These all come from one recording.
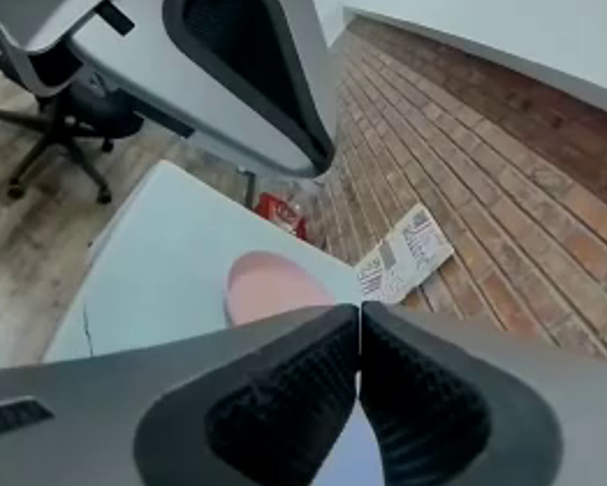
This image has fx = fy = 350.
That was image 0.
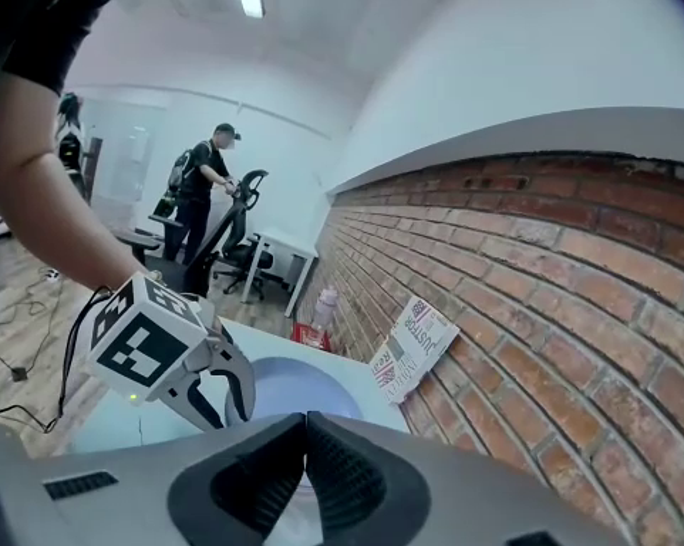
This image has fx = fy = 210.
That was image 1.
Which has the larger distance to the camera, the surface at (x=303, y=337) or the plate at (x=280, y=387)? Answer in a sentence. It's the surface at (x=303, y=337).
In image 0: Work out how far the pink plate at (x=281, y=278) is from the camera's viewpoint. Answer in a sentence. The depth is 77.1cm.
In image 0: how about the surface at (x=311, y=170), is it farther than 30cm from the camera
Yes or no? no
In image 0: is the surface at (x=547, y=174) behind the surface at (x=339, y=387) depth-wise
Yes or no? yes
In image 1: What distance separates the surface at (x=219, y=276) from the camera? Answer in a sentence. The surface at (x=219, y=276) sits about 260.1cm away.
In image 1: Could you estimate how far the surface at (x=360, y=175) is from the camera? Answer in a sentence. Its depth is about 146.4cm.
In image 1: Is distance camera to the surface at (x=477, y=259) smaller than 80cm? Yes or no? yes
